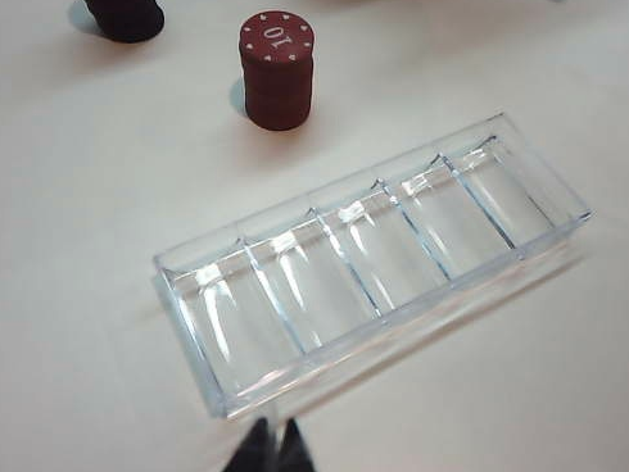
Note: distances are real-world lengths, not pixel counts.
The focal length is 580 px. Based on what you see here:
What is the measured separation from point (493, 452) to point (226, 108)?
8.98 inches

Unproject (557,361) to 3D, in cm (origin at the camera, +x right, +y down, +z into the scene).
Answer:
(11.4, 5.9, 27.4)

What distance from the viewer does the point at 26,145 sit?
0.318m

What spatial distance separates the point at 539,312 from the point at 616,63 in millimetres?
201

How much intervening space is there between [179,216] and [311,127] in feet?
0.305

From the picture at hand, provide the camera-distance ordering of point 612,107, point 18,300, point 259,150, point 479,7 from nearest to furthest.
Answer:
1. point 18,300
2. point 259,150
3. point 612,107
4. point 479,7

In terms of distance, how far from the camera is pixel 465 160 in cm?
33.2

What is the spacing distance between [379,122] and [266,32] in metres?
0.086

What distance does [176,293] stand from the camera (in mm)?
281

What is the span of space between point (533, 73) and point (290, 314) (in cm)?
22.8

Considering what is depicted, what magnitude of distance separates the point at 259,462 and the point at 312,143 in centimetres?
25.8

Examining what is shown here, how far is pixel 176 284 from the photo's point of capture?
284 mm

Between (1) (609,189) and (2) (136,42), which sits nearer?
(1) (609,189)

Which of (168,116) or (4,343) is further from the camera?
(168,116)

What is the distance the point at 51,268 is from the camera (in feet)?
0.930

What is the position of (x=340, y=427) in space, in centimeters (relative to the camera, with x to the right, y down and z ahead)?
(1.1, 8.2, 25.4)

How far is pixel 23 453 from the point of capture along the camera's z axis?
0.243 meters

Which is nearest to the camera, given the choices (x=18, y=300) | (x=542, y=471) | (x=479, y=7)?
(x=542, y=471)

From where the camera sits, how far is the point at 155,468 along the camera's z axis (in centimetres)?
24.3

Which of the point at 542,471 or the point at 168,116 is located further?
the point at 168,116

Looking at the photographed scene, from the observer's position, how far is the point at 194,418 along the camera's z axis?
253 millimetres

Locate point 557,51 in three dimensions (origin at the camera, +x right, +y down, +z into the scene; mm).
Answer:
(163, -123, 382)

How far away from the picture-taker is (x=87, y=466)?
0.242 m
